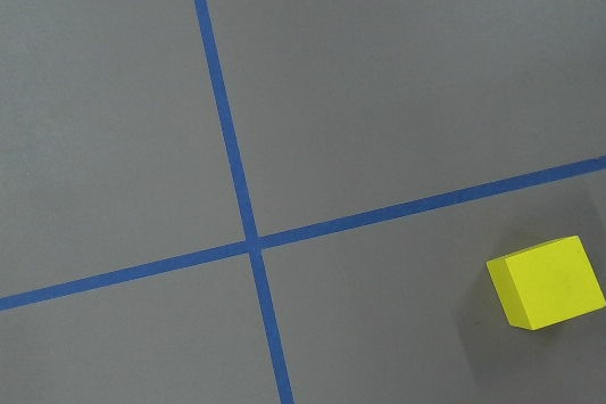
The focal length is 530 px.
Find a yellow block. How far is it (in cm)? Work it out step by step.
Location: (547, 285)
Opposite edges: (500, 299), (591, 269)
Size in pixels = √((591 - 500)² + (299 - 269)²) = 96 px
True size ≈ 6.3 cm
Distance from the camera = focal length × true size / size in pixels = 530 × 6.3 / 96 = 34.8 cm
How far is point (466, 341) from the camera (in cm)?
39.4
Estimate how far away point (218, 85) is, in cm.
43.1
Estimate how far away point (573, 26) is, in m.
0.409
